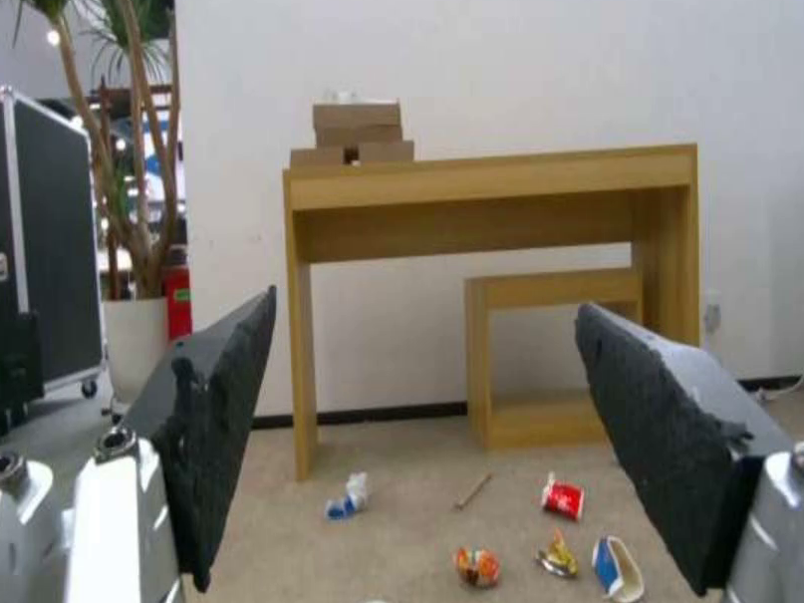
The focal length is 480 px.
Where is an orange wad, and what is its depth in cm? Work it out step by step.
Pixel: (478, 565)
Edge pixels: (456, 567), (499, 567)
Size in pixels = 499 - 456 = 43 px
Real size ~ 8.9 cm
Distance = focal length * real size / size in pixels = 480 * 8.9 / 43 = 99.3 cm
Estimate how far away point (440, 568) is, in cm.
106.1
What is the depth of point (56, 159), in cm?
275.4
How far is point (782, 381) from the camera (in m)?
2.226
